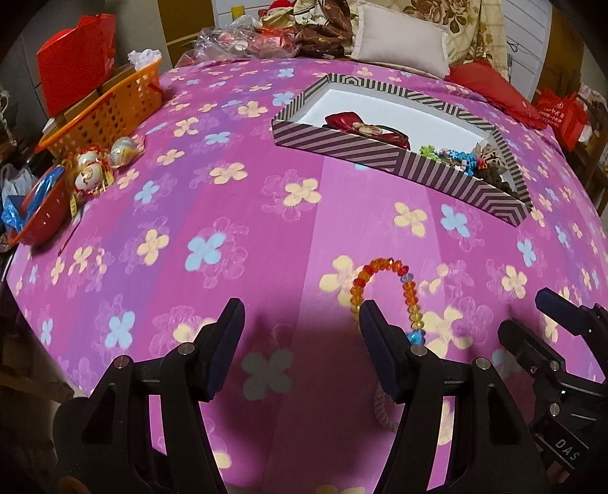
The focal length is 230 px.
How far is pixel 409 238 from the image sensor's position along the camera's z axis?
0.633 feet

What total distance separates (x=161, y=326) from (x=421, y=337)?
195 millimetres

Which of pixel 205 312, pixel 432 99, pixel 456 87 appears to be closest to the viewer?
pixel 205 312

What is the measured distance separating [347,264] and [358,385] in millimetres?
92

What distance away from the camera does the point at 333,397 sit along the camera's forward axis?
0.426 ft

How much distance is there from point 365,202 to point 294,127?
0.116 metres

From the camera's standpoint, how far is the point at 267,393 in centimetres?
13.2

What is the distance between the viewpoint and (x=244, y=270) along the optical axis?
182 mm

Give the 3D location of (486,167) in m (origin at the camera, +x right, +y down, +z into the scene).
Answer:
(0.225, -0.099, 0.205)

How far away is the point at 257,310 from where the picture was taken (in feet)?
0.538

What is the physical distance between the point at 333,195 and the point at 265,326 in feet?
0.449

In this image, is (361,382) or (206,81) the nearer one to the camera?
(361,382)

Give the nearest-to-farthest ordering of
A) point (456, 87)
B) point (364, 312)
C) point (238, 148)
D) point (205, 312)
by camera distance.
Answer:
point (364, 312)
point (205, 312)
point (238, 148)
point (456, 87)

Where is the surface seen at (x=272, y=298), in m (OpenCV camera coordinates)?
(-0.021, 0.036, 0.169)

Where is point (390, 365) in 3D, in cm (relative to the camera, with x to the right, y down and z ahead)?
(3.3, 4.2, 7.3)

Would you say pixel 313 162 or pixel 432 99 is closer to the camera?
pixel 313 162

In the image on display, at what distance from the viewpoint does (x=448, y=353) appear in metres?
0.138

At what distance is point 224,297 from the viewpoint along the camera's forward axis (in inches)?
6.68

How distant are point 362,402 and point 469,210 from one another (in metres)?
0.224

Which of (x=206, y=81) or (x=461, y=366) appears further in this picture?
(x=206, y=81)

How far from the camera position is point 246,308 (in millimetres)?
165

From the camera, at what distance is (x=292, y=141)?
0.839 feet

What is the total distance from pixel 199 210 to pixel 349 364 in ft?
0.634
